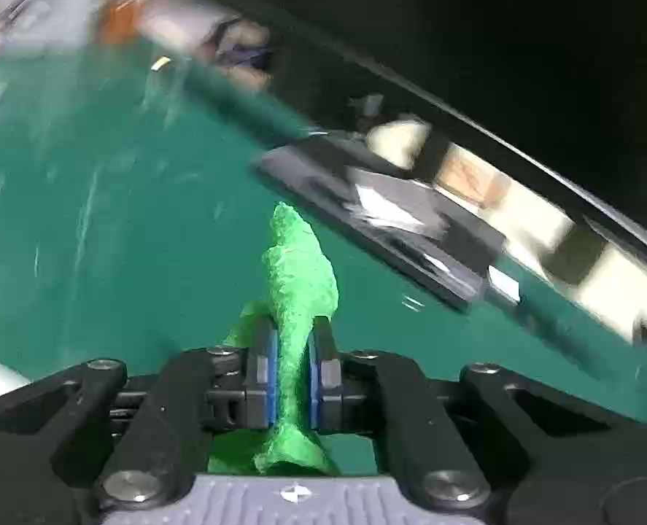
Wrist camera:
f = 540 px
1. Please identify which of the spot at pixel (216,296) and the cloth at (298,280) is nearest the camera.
the cloth at (298,280)
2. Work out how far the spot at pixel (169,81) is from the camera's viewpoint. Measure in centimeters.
approximately 55.2 centimetres
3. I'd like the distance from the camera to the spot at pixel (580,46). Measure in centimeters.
approximately 33.8 centimetres
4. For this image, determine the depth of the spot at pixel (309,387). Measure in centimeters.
approximately 11.1 centimetres
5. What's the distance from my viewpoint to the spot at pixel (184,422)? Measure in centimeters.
approximately 7.3 centimetres
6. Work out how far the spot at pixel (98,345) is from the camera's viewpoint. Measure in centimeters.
approximately 25.0 centimetres
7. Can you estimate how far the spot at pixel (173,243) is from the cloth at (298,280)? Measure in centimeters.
approximately 20.6 centimetres
